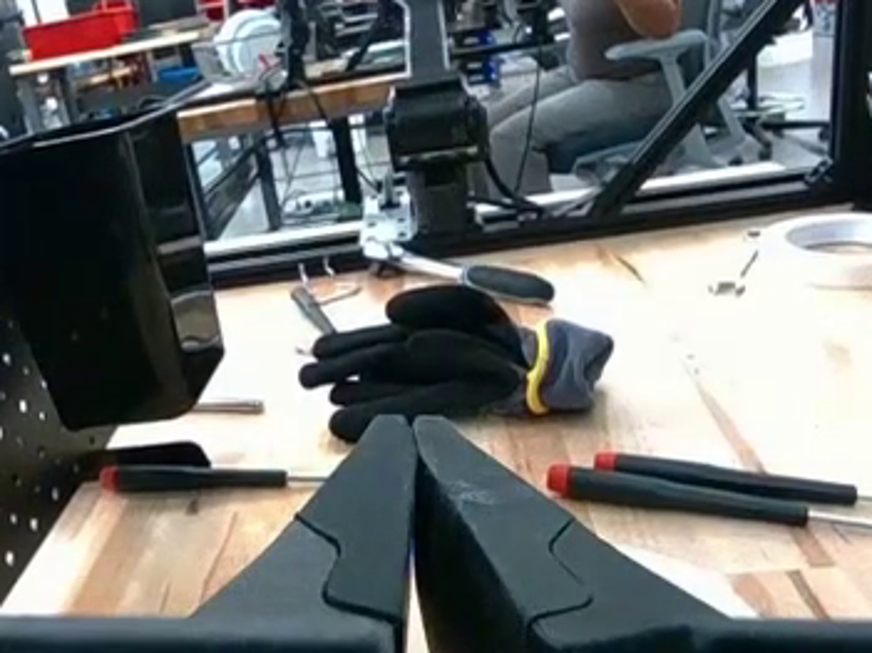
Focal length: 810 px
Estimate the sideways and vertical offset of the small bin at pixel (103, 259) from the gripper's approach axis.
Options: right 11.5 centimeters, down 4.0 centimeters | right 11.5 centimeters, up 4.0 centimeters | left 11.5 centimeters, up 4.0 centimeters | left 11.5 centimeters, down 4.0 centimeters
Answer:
left 11.5 centimeters, down 4.0 centimeters
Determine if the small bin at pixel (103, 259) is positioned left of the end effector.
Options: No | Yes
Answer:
Yes
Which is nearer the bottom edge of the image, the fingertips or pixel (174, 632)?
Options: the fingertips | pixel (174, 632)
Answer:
pixel (174, 632)
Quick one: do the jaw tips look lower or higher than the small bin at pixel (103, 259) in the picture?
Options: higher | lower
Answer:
lower
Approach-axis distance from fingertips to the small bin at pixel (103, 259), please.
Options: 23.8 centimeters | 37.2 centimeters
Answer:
23.8 centimeters
